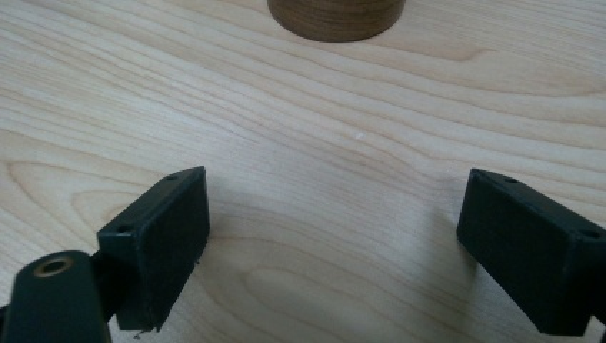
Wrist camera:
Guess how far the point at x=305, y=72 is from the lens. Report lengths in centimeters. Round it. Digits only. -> 13
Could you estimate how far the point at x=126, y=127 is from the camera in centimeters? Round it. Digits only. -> 12
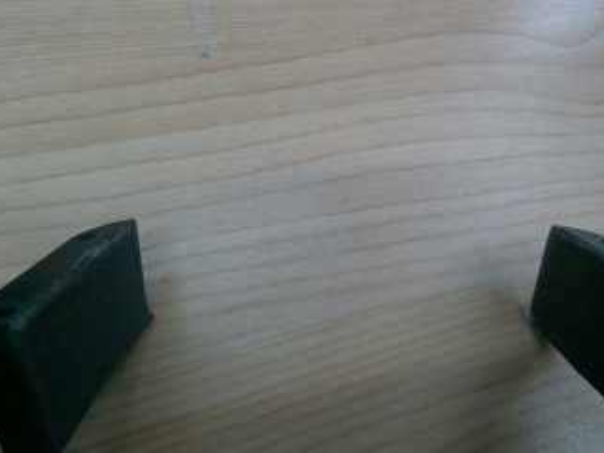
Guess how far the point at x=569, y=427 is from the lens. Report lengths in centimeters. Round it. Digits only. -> 9
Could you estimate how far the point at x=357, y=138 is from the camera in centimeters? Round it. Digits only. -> 12
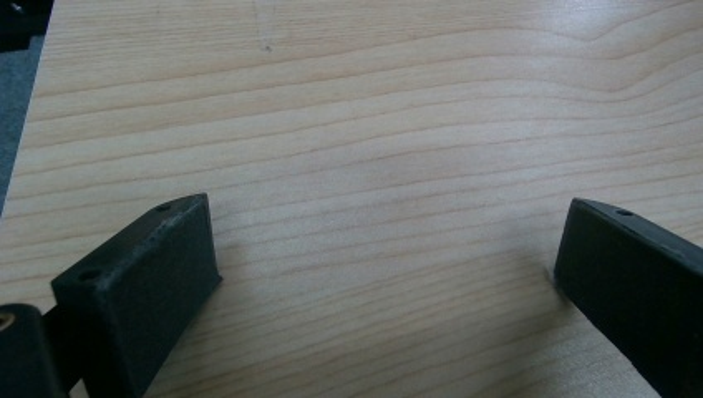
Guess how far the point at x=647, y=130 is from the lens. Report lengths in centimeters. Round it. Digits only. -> 12
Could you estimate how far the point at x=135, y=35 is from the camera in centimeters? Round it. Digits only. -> 13
